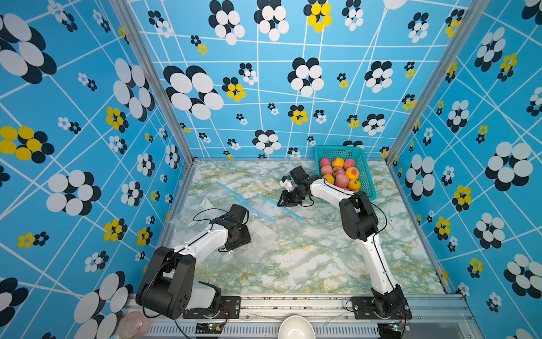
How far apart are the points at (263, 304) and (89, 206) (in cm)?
65.3
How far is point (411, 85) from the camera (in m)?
0.924
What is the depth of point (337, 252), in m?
0.882
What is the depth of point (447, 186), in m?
0.854
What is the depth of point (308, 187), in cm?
79.9
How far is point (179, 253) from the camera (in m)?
0.464
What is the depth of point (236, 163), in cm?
122.0
